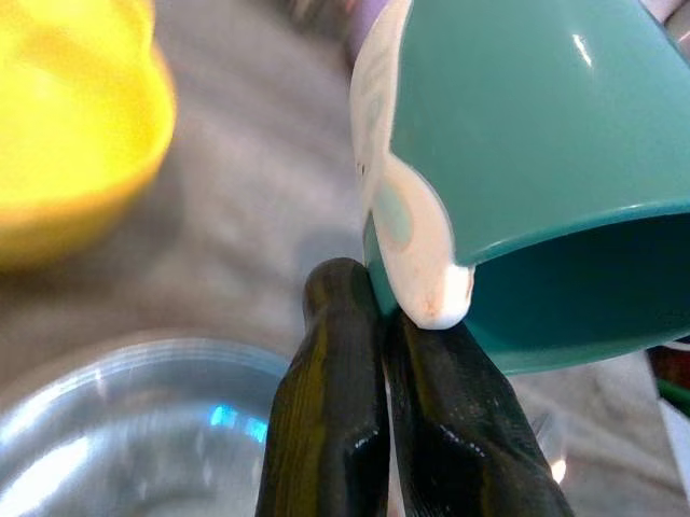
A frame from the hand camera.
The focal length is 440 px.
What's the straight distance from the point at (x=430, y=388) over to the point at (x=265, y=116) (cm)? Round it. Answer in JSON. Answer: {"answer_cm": 23}
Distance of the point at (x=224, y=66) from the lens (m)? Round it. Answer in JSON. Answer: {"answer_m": 0.26}
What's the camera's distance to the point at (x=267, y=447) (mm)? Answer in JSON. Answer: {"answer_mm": 60}
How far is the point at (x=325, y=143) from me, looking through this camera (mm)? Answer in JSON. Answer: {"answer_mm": 283}
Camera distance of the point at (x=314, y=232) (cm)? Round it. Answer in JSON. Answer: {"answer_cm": 24}
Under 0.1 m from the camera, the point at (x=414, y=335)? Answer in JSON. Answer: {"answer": true}
